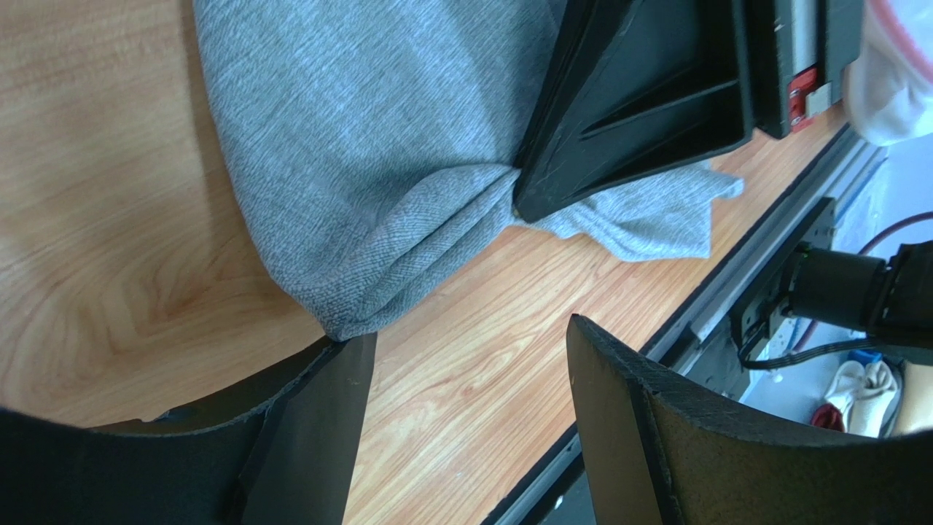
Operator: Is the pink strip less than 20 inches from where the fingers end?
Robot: Yes
